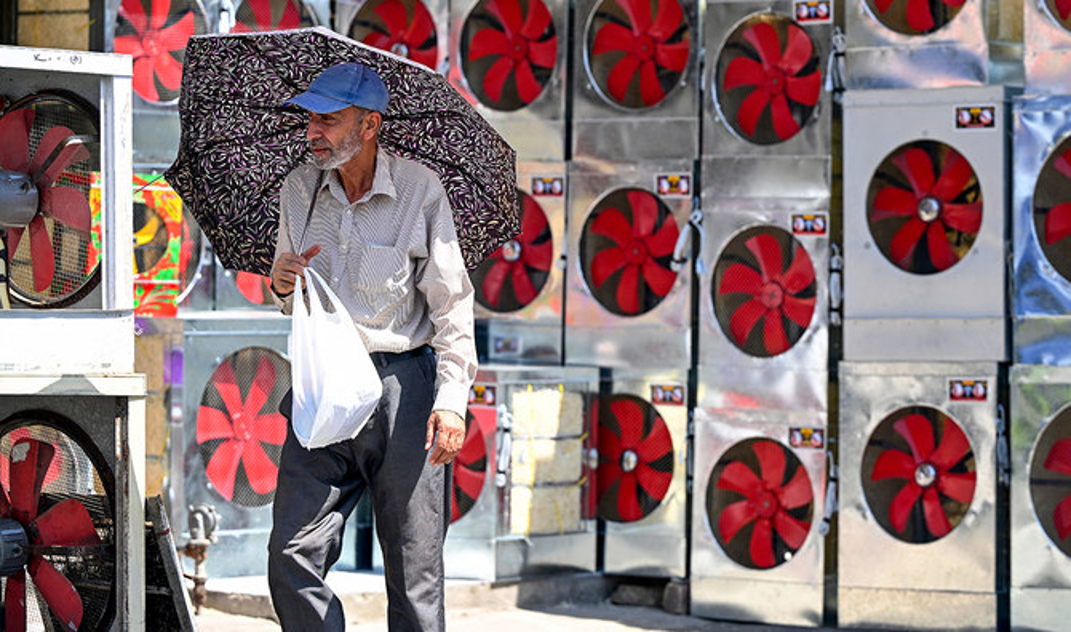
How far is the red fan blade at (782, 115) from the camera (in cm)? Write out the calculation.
Edge pixels: (772, 98), (790, 138)
Physical size ≈ 19.2 cm
Apparent size = √((790 − 772)² + (138 − 98)²) = 44 px
Focal length ≈ 3630 px
Depth = focal length × physical size ÷ apparent size = 3630 × 19.2 ÷ 44 = 1584.0 cm
